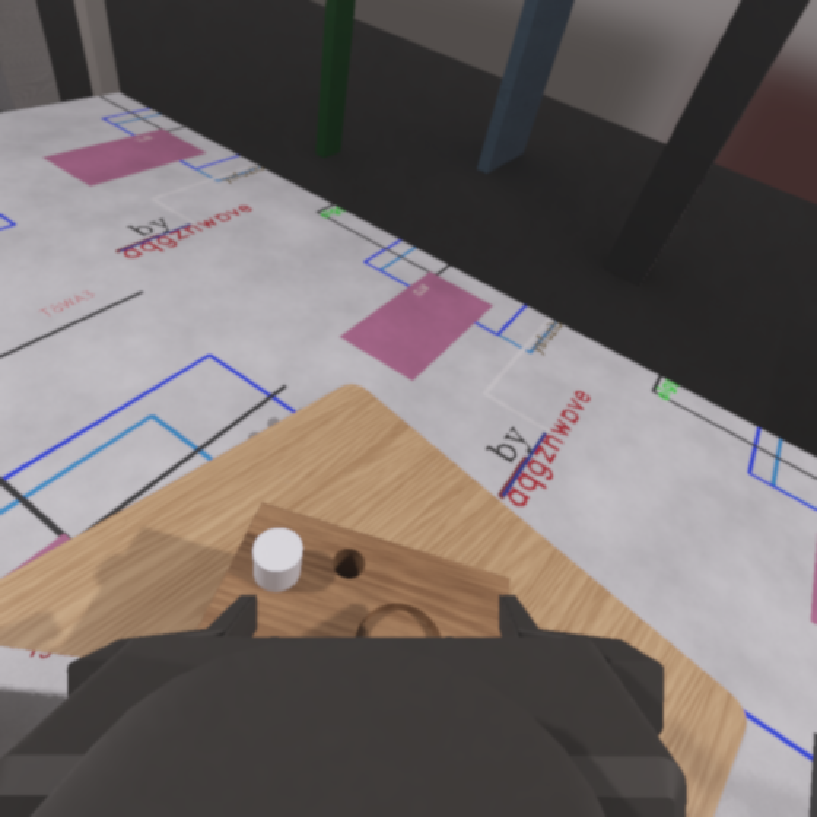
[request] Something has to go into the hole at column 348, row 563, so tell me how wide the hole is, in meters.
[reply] 0.012 m
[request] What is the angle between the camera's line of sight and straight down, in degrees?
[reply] 45 degrees
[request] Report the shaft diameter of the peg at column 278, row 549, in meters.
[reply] 0.016 m
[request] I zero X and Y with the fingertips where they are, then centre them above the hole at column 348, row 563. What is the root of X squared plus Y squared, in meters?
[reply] 0.033 m
